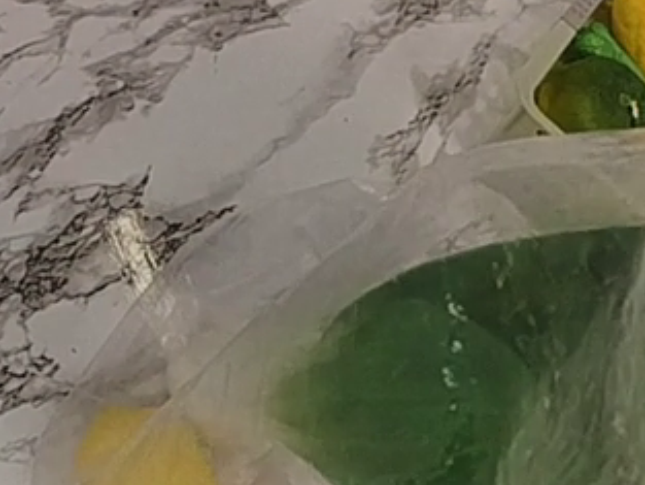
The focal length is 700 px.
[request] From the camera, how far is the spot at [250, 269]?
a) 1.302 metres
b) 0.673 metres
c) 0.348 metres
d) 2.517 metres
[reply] c)
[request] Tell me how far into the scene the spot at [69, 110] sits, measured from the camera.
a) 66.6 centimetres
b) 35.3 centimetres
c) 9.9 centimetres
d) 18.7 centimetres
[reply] b)
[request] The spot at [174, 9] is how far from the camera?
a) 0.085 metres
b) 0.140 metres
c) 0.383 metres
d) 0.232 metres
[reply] c)
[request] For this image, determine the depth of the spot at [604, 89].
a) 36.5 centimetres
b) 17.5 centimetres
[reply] a)
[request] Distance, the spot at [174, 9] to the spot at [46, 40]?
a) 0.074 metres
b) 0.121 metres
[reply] a)
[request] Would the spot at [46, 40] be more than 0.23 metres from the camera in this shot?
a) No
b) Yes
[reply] b)
